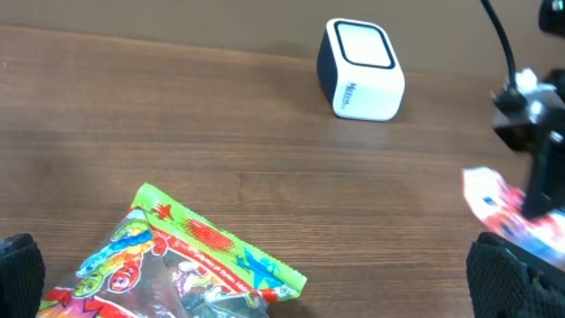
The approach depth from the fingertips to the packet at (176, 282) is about 11.7 cm.
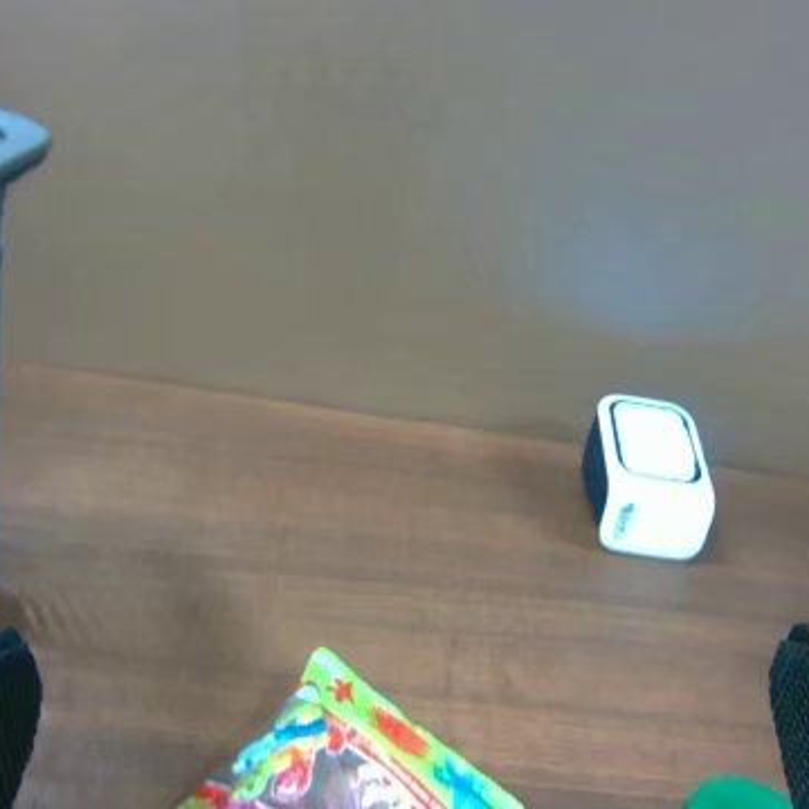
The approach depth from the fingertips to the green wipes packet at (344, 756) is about 18.2 cm.
